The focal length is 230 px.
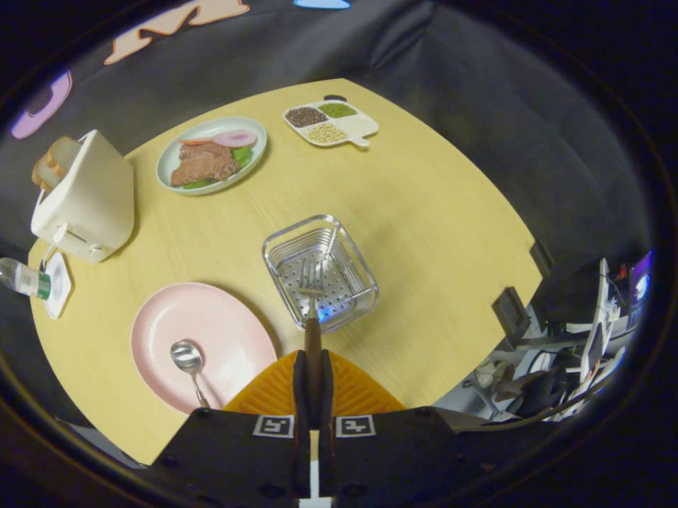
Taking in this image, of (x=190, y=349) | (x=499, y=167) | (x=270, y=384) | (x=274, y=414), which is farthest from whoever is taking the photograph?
(x=499, y=167)

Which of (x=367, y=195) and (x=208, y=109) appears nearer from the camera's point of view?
(x=367, y=195)

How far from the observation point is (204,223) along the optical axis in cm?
28.7

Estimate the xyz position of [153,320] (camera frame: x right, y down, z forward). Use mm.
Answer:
(-235, 96, 213)

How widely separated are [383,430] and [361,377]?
4.9cm

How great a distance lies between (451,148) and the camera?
1.472 ft

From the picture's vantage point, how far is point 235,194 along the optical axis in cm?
31.2

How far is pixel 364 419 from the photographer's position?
60mm

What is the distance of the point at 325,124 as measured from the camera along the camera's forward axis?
0.38 m

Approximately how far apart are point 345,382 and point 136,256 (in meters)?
0.35

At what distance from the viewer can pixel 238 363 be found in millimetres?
226

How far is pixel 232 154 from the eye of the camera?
0.30m

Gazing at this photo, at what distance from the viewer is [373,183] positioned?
1.183ft

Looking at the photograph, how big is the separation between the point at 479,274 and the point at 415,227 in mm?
142

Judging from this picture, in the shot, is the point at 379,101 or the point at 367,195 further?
the point at 379,101

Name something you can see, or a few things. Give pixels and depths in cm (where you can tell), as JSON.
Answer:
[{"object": "pink plate", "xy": [203, 346], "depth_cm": 22.4}, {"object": "wire cutlery holder", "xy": [320, 271]}]

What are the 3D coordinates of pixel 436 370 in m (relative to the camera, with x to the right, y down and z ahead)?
(0.141, 0.183, 0.262)

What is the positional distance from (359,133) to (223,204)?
0.945 feet
